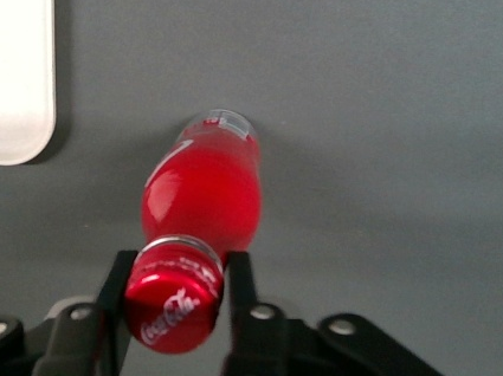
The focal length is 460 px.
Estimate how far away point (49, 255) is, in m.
0.320
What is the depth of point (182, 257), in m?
0.127
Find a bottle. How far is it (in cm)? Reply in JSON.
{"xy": [202, 194], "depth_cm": 17.3}
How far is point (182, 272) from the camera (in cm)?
12.3
